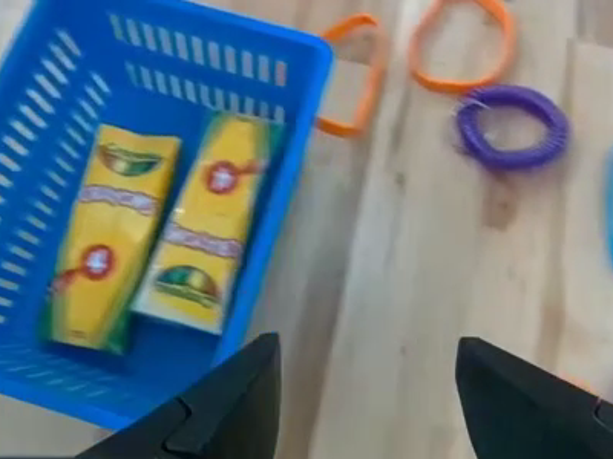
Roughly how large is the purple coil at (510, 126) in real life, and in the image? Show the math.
Real span ~ 5.5 cm
Edge pixels: (457, 126), (569, 126)
Apparent span = 569 - 457 = 112 px
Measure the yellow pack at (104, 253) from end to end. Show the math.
Real span ~ 9.3 cm
Edge pixels: (79, 345), (138, 135)
Apparent span = sqrt((138 - 79)**2 + (345 - 135)**2) = 218 px
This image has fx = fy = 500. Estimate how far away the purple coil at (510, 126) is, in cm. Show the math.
Depth = focal length * real span / apparent span = 500 * 5.5 / 112 = 24.6 cm
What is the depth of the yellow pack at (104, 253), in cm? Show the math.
Depth = focal length * real span / apparent span = 500 * 9.3 / 218 = 21.3 cm
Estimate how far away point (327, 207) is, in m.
0.230
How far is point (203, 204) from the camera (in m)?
0.203
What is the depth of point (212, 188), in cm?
20.4
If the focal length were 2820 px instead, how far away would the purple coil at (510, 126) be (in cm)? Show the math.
Depth = focal length * real span / apparent span = 2820 * 5.5 / 112 = 138.5 cm
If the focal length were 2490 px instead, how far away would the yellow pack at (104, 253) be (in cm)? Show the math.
Depth = focal length * real span / apparent span = 2490 * 9.3 / 218 = 106.2 cm
